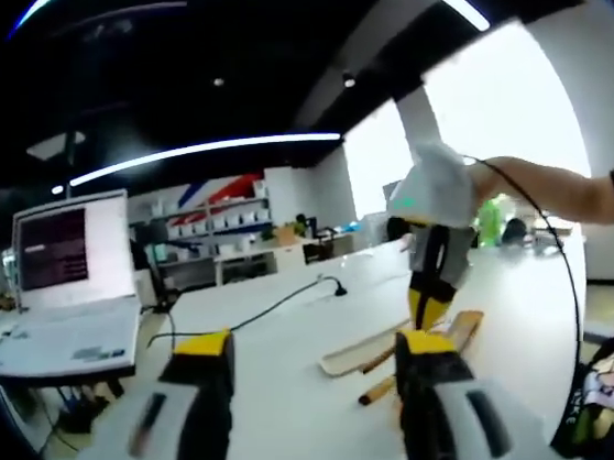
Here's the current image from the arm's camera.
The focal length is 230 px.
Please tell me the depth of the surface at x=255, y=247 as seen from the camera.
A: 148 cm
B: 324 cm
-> B
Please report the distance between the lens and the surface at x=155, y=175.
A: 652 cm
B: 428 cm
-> B
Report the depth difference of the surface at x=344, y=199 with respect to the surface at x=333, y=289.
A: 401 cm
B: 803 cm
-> A
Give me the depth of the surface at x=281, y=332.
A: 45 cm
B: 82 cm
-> A
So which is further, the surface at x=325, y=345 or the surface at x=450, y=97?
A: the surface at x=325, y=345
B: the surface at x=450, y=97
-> B
